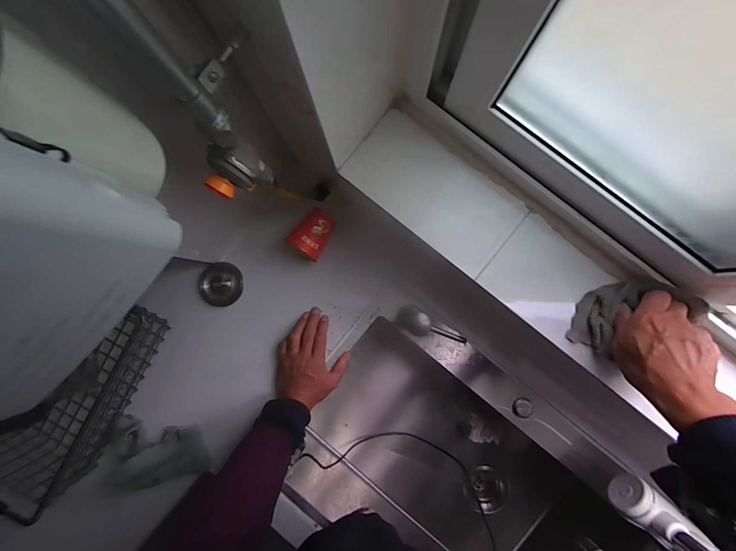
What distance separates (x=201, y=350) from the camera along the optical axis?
646mm

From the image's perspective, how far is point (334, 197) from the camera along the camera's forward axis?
2.018 feet

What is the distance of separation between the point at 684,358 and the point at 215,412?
0.753 metres

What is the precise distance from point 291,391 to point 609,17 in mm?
778

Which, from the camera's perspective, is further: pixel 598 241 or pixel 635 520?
pixel 635 520

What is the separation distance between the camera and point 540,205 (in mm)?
430

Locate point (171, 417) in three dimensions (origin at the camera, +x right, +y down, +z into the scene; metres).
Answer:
(-0.394, 0.286, 0.632)

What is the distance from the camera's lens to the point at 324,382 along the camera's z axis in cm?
57.5

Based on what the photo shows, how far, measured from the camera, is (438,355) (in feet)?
1.951

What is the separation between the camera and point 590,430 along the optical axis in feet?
1.963

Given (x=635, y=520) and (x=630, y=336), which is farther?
(x=635, y=520)

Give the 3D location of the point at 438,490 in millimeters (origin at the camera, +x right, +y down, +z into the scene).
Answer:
(272, 824, 1208)

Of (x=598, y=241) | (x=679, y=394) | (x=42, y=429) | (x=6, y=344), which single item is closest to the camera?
(x=6, y=344)

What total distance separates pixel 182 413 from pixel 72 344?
1.968 ft

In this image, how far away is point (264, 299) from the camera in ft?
2.120

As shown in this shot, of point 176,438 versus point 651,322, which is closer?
point 651,322

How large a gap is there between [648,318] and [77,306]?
1.663ft

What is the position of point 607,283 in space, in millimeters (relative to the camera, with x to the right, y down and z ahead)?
(322, 11, 423)

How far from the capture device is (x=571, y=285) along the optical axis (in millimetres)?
434

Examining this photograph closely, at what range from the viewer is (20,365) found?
0.134m

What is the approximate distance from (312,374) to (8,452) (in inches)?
23.81

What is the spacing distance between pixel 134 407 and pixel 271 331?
30.7 cm

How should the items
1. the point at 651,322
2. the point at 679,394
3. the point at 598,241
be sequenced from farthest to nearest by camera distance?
the point at 598,241 → the point at 651,322 → the point at 679,394
